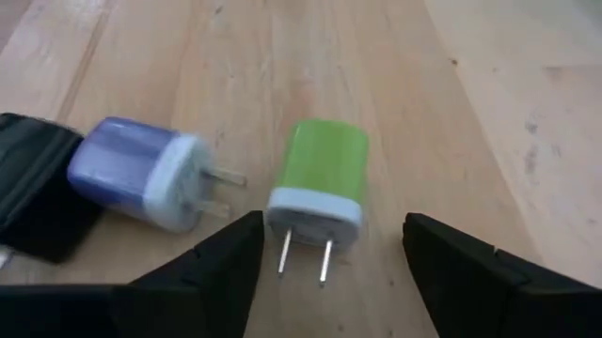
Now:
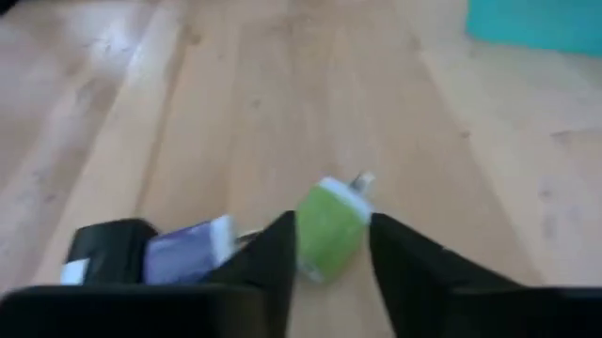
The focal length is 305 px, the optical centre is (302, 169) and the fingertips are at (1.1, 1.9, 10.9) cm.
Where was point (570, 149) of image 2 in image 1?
[560, 84]
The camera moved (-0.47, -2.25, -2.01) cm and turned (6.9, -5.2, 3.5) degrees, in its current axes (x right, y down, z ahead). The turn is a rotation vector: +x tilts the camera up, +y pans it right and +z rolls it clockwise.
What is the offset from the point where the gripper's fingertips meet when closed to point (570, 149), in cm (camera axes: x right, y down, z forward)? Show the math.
In image 1: (560, 84)
Lens distortion: small
Without the rotation = (560, 84) rotated by (-6.9, 5.2, -3.5) degrees = (597, 100)
Shift in y = 100 - 149 = -49 px
Pixels from centre = 100 - 169 = -69 px
Depth = (focal length * move down - pixels from centre * move ahead) / shift = (305 * (-2.25) - (-69) * (-2.01)) / (-49) = (-686.25 - 138.69) / (-49) = -824.94 / (-49) = 16.8 cm
Right of the camera = (x - centre x) * depth / focal length = (570 - 302) * 16.8 / 305 = 14.8 cm
Down from the camera = (y - centre y) * depth / focal length = (149 - 169) * 16.8 / 305 = -1.1 cm
From the fingertips = (right, down, depth) - fingertips = (14.8, -1.1, 16.8) - (1.1, 1.9, 10.9) = (13.7, -3.0, 5.9) cm
Between the fingers? no
